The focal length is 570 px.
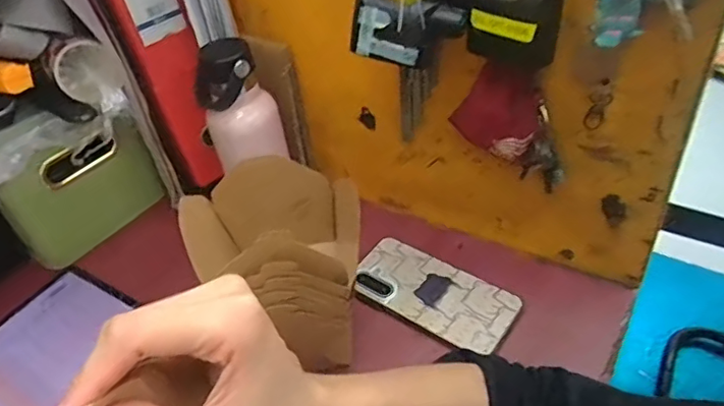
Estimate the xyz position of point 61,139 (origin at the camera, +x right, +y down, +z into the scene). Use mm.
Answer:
(-300, -63, 568)

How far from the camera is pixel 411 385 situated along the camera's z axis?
1.039 ft

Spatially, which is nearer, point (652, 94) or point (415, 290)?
point (652, 94)

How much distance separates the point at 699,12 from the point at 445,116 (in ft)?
0.741

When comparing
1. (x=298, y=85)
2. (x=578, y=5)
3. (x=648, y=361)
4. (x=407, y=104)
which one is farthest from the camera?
(x=648, y=361)

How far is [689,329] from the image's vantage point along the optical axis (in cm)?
115.0

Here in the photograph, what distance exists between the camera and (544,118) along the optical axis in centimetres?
45.7

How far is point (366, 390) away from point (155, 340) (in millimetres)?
123

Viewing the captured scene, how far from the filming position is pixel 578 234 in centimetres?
53.0

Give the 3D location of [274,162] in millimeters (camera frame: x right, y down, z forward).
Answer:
(-71, -33, 464)

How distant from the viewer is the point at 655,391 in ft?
3.755

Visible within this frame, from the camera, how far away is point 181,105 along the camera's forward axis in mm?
622

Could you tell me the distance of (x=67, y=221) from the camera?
0.615 meters

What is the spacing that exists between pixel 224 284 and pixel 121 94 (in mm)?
377

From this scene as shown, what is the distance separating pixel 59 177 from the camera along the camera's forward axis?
596 mm

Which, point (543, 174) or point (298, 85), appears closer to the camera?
point (543, 174)

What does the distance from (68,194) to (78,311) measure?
12.5cm

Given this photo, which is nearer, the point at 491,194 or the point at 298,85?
the point at 491,194

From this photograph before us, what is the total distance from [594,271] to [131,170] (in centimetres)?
50.9

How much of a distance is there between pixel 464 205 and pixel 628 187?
0.534 feet

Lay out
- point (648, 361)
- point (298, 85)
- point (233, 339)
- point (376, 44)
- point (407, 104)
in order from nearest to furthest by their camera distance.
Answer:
1. point (233, 339)
2. point (376, 44)
3. point (407, 104)
4. point (298, 85)
5. point (648, 361)

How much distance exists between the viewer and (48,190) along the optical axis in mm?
593

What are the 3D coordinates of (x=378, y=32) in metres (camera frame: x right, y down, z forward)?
(0.013, -0.136, 0.452)
